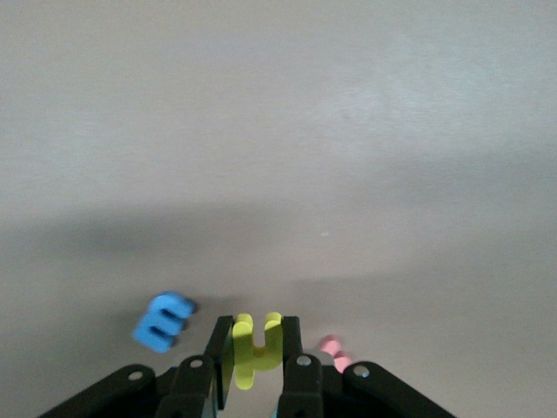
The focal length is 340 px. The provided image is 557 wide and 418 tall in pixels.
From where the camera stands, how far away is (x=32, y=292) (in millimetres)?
215

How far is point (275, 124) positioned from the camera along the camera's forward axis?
8.16 inches

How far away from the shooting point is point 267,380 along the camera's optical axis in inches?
8.91

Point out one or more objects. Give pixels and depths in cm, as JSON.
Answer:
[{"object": "small flat yellow foam letter", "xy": [254, 347], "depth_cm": 15.6}]

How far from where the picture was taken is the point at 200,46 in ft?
0.660

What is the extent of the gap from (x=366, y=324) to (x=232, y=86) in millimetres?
175

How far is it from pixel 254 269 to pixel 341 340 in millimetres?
76

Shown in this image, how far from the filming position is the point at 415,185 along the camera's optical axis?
0.213 metres

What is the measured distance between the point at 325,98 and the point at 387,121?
0.136 feet

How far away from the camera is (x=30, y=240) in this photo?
0.212 metres

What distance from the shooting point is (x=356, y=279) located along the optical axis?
0.720 feet

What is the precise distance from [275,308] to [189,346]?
6.3 cm

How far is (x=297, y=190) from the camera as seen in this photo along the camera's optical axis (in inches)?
8.35

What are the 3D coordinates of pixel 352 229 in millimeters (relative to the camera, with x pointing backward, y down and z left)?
(-216, 12, -46)

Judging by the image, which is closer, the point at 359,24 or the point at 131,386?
the point at 131,386

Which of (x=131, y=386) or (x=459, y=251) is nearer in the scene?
(x=131, y=386)

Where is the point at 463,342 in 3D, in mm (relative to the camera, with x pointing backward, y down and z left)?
(-227, 90, -124)
